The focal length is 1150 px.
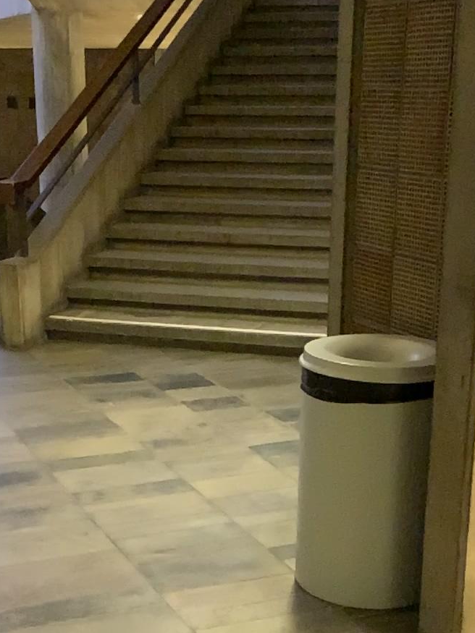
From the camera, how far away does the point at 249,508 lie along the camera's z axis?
409 centimetres

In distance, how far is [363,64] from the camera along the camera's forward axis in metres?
3.80

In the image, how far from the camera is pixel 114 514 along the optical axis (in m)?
3.98

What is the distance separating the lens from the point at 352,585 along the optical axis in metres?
3.28

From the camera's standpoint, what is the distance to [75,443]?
4.75 meters

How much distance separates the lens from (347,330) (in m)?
4.20

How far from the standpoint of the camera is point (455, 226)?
280 cm

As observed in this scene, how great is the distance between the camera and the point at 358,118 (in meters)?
3.81
